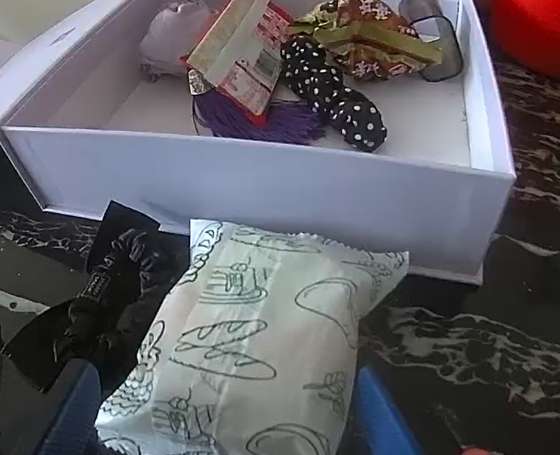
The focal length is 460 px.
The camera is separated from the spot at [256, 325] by 0.130 metres.
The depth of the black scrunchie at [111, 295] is 0.181 metres.
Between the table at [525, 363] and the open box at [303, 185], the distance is 0.115 metres.
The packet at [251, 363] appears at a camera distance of 0.120 metres.
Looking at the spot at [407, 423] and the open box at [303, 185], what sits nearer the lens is the spot at [407, 423].
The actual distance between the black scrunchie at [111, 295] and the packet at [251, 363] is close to 0.088 metres.
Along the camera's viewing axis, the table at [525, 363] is 0.159 metres out.
